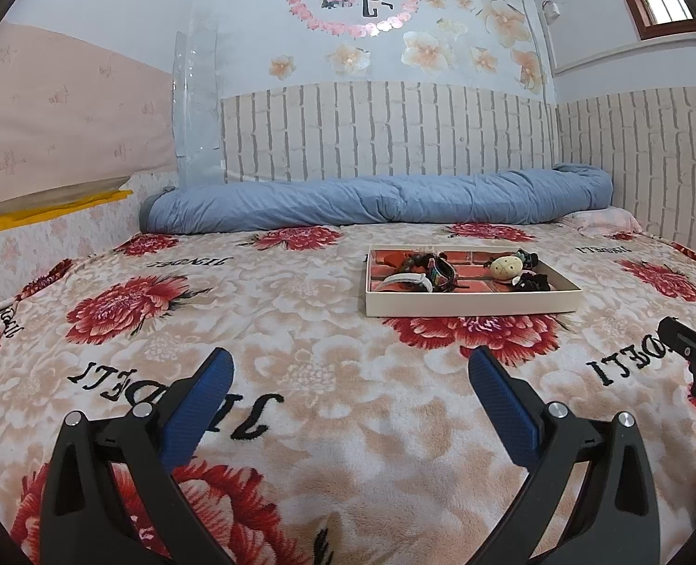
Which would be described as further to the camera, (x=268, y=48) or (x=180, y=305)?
(x=268, y=48)

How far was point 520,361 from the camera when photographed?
256 millimetres

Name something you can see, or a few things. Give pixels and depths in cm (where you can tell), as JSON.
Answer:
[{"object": "shallow white tray", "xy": [470, 305], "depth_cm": 34.1}, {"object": "white band", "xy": [408, 279]}, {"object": "rolled blue quilt", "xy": [377, 204], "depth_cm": 90.7}, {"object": "floral blanket", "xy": [280, 308], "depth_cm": 38.7}]

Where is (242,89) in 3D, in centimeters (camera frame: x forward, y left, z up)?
(110.5, 52.2, 94.0)

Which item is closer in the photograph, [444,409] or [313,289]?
[444,409]

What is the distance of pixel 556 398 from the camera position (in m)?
0.196

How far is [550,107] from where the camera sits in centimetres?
108.8

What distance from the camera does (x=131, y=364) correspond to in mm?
252

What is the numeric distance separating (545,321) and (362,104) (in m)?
1.227

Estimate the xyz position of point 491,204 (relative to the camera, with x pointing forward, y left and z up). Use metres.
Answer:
(0.884, -0.500, 0.267)

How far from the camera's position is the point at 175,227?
92.7 cm

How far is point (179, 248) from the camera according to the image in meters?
0.797

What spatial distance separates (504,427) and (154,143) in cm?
141.7

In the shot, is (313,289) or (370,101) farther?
(370,101)

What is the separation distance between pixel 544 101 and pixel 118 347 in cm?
194.5

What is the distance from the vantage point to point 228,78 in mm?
1075

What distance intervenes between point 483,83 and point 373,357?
1.497 metres

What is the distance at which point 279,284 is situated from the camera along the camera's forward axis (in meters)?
0.467
